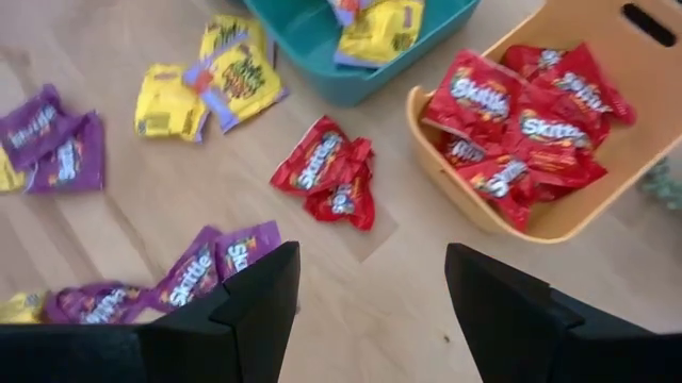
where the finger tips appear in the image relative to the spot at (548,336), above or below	above
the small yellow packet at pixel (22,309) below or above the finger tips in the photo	below
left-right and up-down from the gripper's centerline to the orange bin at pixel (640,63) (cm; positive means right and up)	23.3, 5.7
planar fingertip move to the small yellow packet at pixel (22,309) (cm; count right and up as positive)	-28.0, -13.8
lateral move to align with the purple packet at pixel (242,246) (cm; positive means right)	-9.8
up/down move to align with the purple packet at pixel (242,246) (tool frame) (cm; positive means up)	-9.5
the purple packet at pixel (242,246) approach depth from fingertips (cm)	17.3
